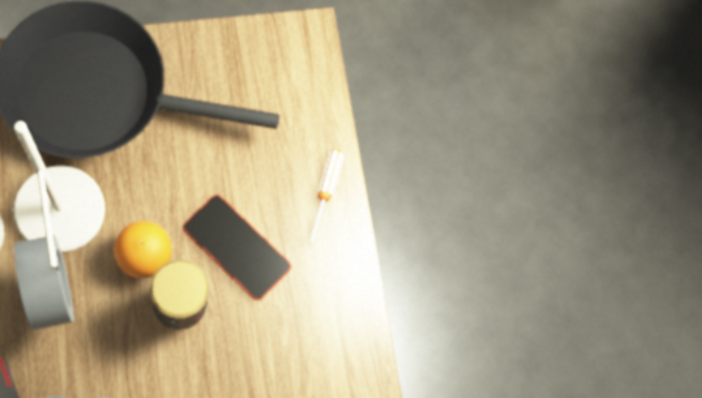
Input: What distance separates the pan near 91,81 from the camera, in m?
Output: 1.22
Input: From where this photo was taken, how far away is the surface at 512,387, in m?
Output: 2.13
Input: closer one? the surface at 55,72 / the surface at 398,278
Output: surface at 55,72
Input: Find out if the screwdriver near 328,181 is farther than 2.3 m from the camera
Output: Nope.
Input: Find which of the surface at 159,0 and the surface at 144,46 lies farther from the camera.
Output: surface at 159,0
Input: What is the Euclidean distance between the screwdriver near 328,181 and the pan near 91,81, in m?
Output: 0.37
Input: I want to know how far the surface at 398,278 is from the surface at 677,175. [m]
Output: 0.80
